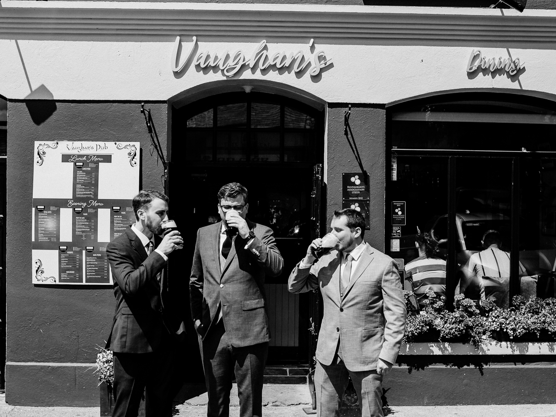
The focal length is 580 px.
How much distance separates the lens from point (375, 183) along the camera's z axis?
6625 mm

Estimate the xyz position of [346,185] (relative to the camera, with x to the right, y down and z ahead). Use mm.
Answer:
(770, -253, 6551)

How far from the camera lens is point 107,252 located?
4248 mm

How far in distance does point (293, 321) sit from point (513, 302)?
2595 mm

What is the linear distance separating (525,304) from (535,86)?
98.5 inches

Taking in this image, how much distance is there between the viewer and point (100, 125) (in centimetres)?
641

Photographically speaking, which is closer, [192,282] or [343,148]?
[192,282]

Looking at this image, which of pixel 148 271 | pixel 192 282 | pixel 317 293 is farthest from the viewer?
pixel 317 293

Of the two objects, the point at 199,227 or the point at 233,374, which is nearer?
the point at 233,374

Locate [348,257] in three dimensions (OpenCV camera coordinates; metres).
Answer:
(0.56, 0.39, 4.60)

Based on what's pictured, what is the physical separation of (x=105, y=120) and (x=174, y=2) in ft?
4.99

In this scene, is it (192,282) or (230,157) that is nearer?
(192,282)

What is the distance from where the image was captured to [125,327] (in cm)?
422

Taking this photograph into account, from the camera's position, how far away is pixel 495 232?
7027mm

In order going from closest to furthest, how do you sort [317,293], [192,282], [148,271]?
[148,271] < [192,282] < [317,293]

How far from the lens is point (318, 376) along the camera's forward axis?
4636 mm

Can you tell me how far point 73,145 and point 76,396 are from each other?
9.07 feet

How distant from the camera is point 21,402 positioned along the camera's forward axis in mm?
6139

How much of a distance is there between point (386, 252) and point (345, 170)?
1075 mm

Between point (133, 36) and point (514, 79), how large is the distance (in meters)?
4.35

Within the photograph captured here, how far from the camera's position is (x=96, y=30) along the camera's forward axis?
6390 millimetres

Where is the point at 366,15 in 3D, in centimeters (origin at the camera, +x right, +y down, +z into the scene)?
(97, -215, 654)

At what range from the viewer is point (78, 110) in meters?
6.41
